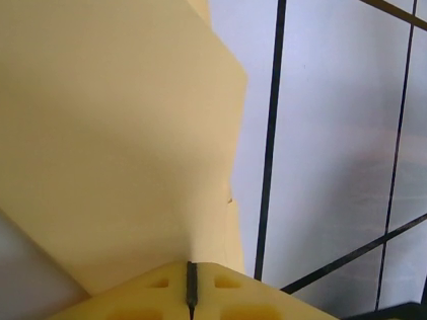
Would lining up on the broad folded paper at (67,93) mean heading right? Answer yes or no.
no
